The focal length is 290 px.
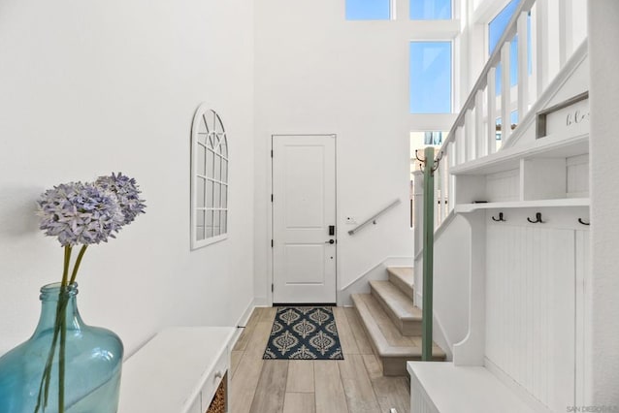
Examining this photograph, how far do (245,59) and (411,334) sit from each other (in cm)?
346

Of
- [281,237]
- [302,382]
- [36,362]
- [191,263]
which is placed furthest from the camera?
[281,237]

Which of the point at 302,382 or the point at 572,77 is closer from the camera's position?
the point at 572,77

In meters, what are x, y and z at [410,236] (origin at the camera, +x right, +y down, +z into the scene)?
(1.36, 0.40, 3.95)

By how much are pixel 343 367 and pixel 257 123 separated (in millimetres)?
3073

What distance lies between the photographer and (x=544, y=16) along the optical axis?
1451mm

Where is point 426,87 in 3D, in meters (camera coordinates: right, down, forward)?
(1.61, -1.64, 4.05)

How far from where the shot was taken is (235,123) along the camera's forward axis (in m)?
3.08

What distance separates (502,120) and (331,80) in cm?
270

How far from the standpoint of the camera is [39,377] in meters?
0.57

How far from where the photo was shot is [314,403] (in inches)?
78.0

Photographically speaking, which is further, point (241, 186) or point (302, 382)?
point (241, 186)

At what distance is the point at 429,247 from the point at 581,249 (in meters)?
0.78

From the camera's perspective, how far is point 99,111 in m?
1.04

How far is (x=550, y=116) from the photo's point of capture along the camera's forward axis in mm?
1369

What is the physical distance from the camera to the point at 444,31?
398cm

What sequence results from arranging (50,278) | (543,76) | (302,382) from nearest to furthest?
(50,278), (543,76), (302,382)

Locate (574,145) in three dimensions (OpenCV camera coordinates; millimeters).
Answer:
(834, -191, 926)

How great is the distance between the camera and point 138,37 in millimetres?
1282

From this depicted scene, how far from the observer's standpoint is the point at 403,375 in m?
2.27

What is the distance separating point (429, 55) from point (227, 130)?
121 inches

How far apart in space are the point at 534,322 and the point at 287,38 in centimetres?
408

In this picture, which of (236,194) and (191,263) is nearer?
(191,263)
